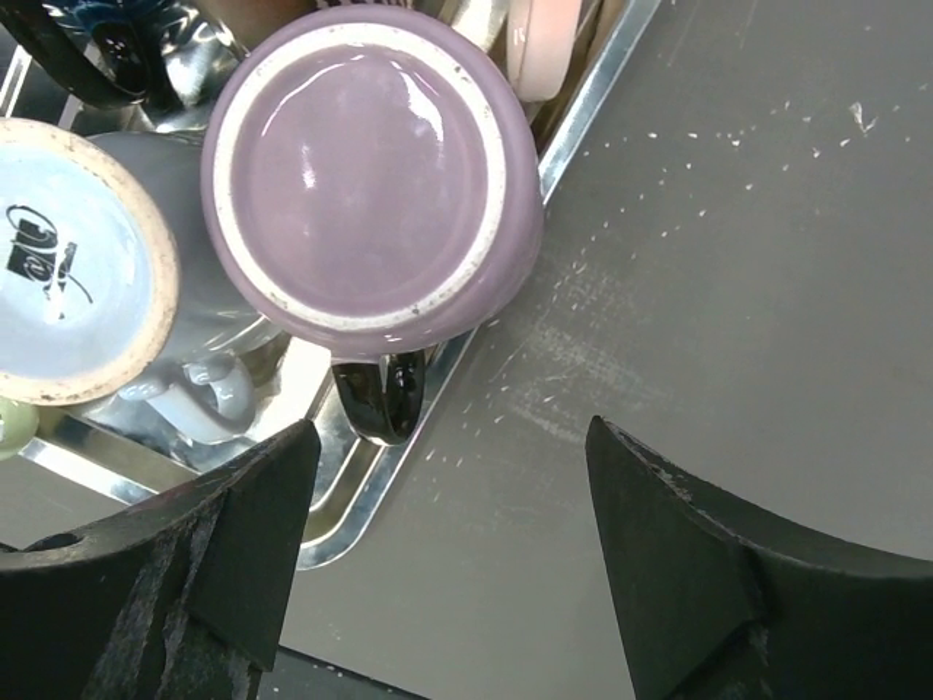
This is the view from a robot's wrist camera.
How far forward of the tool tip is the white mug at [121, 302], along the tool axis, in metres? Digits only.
0.017
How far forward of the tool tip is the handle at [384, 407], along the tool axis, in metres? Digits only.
0.016
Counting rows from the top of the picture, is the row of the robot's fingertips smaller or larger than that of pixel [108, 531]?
Smaller.
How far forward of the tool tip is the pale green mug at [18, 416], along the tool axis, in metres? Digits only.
0.041
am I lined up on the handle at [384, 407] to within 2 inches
Yes.
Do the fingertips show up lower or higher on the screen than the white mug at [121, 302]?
Lower.
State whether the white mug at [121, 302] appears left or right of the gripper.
left
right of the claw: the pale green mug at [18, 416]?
No.
